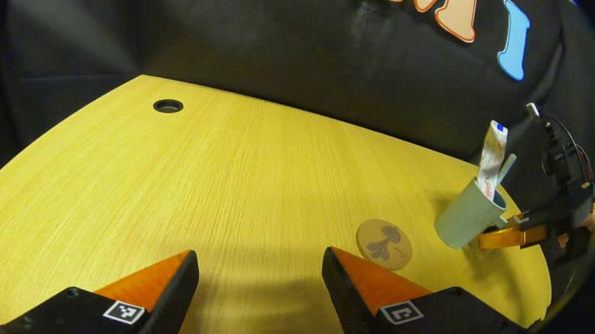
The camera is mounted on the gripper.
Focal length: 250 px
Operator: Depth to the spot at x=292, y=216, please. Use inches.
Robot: 10.5 inches
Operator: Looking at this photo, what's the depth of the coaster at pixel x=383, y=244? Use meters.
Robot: 0.272 meters
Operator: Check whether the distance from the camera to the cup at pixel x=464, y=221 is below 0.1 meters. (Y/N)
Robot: N
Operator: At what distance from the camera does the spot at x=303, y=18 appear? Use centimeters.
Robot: 38.5 centimeters
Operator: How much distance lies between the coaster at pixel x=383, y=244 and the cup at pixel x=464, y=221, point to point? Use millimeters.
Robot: 135 millimeters
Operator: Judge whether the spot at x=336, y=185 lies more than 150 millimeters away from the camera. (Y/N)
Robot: Y
